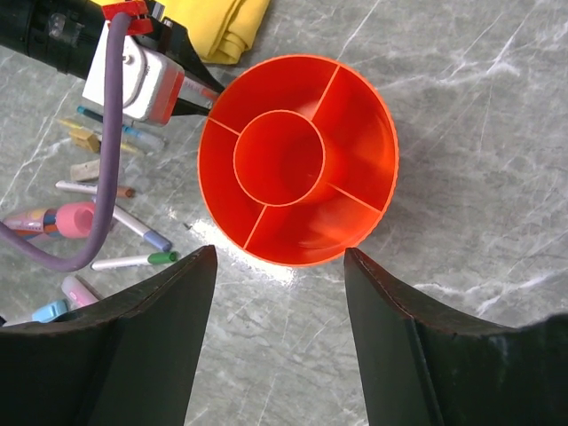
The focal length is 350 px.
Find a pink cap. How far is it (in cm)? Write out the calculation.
Location: (74, 217)
Edge pixels: (75, 203), (75, 238)
Apparent span = 238 − 203 = 35 px
Actual span ≈ 4.1 cm
Depth = focal length × actual span / apparent span = 350 × 4.1 / 35 = 41.0 cm
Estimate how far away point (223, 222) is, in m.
0.269
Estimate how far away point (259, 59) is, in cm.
35.9
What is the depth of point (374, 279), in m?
0.103
